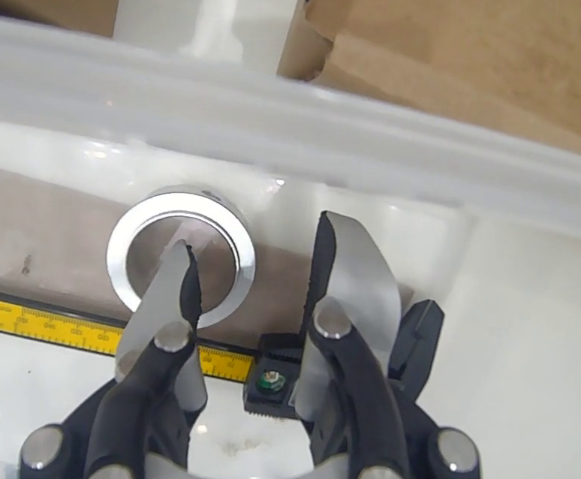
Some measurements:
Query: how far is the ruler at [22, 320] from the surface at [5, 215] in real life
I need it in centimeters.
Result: 4
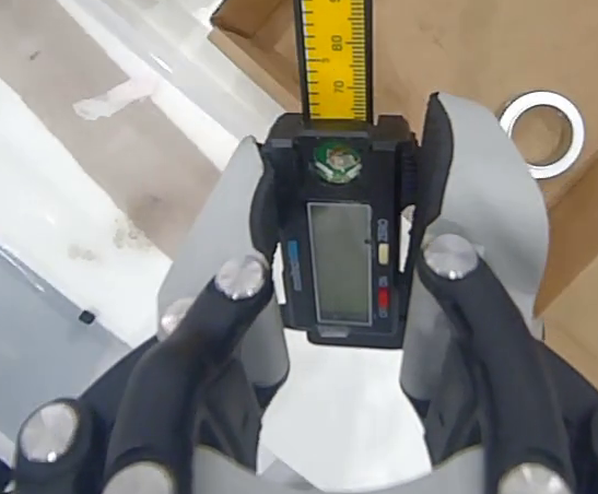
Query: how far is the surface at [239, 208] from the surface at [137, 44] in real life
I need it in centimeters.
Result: 24
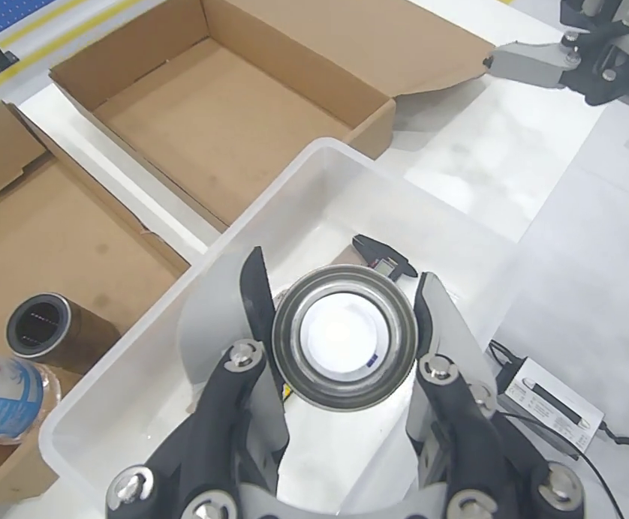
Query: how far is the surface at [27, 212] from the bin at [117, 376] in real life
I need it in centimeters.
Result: 27
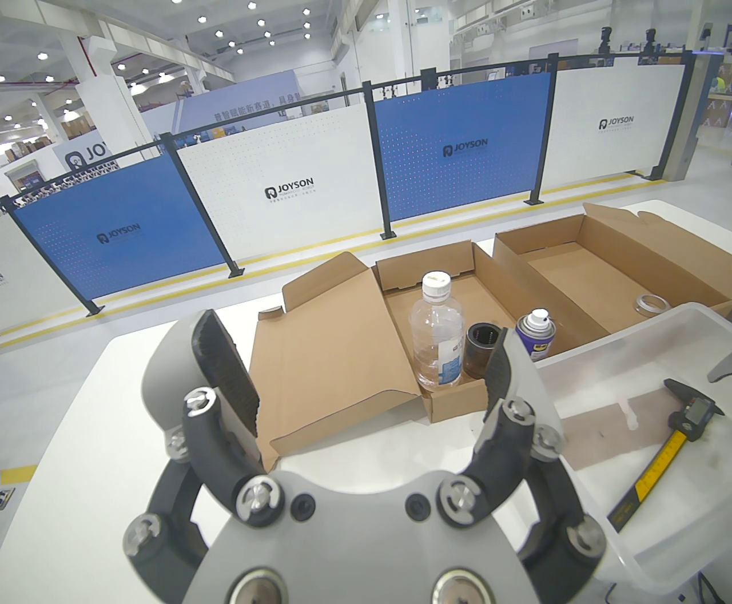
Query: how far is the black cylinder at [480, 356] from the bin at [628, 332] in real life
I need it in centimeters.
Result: 17
